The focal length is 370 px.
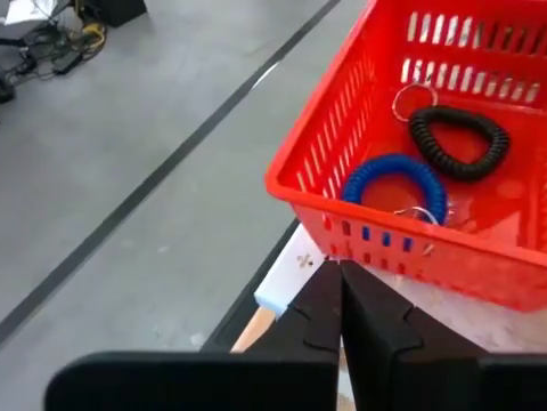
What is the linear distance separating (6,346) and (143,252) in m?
0.511

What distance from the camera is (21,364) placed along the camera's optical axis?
1.236 metres

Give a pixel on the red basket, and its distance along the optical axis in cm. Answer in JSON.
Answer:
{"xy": [464, 239], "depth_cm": 10.4}

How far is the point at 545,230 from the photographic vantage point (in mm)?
152

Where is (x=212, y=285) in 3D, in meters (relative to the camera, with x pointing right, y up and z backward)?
(-0.202, -0.271, -1.264)

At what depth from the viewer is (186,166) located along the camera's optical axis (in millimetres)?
1655

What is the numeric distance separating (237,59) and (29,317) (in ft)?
5.168

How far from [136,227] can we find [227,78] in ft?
3.210

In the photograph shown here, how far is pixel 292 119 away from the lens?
5.637ft

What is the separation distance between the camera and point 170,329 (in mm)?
1199

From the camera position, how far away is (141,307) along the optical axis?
49.97 inches

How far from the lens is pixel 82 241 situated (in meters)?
1.506

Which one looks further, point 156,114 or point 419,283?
point 156,114

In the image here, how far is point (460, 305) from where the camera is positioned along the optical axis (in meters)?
0.138

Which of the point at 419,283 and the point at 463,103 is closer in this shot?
the point at 419,283

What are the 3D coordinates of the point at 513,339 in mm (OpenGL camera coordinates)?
(88, -49, -127)

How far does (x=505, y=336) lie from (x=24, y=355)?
1.500 m

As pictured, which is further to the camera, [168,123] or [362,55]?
[168,123]
